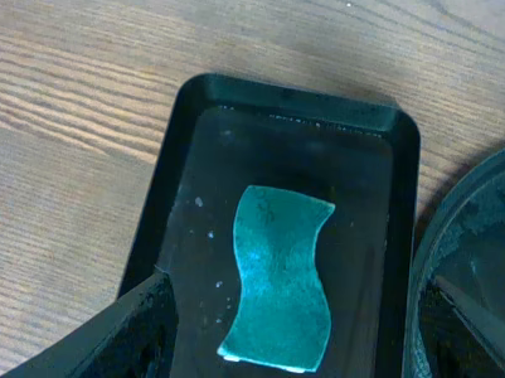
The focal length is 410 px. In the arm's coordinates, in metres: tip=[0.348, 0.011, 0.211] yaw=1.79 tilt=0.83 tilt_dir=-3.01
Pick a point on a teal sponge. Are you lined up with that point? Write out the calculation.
Teal sponge: pixel (277, 277)
Spot straight below the gripper: (269, 306)
Offset right in the picture ≈ 0.005 m
Offset up in the picture ≈ 0.018 m
Picture right, in the arm's axes = (cos(yaw), sin(yaw)) = (cos(1.79), sin(1.79)) = (-0.217, 0.976)
Picture up, in the arm's axes = (-sin(yaw), cos(yaw)) = (-0.976, -0.217)
Move = offset right × picture right + offset up × picture up = 0.005 × (-0.217, 0.976) + 0.018 × (-0.976, -0.217) = (-0.019, 0.001) m
Target = tip + move = (0.348, 0.011) + (-0.019, 0.001) = (0.329, 0.012) m
Distance to move = √((-0.019)² + 0.001²) = 0.019 m
Lined up (within 0.02 m)? 0.019 < 0.02, so yes
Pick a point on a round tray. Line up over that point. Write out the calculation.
Round tray: pixel (485, 194)
Spot straight below the gripper: (269, 306)
Offset right in the picture ≈ 0.175 m
Offset up in the picture ≈ 0.088 m
Picture right, in the arm's axes = (cos(yaw), sin(yaw)) = (cos(1.79), sin(1.79)) = (-0.217, 0.976)
Picture up, in the arm's axes = (-sin(yaw), cos(yaw)) = (-0.976, -0.217)
Move = offset right × picture right + offset up × picture up = 0.175 × (-0.217, 0.976) + 0.088 × (-0.976, -0.217) = (-0.124, 0.152) m
Target = tip + move = (0.348, 0.011) + (-0.124, 0.152) = (0.224, 0.163) m
Distance to move = √((-0.124)² + 0.152²) = 0.196 m
Lined up before moving (within 0.02 m)? 0.196 ≥ 0.02, so no
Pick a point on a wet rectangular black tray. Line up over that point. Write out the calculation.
Wet rectangular black tray: pixel (189, 164)
Spot straight below the gripper: (269, 306)
Offset right in the picture ≈ -0.067 m
Offset up in the picture ≈ 0.106 m
Picture right, in the arm's axes = (cos(yaw), sin(yaw)) = (cos(1.79), sin(1.79)) = (-0.217, 0.976)
Picture up, in the arm's axes = (-sin(yaw), cos(yaw)) = (-0.976, -0.217)
Move = offset right × picture right + offset up × picture up = -0.067 × (-0.217, 0.976) + 0.106 × (-0.976, -0.217) = (-0.089, -0.088) m
Target = tip + move = (0.348, 0.011) + (-0.089, -0.088) = (0.259, -0.077) m
Distance to move = √((-0.089)² + (-0.088)²) = 0.125 m
Lined up before moving (within 0.02 m)? 0.125 ≥ 0.02, so no
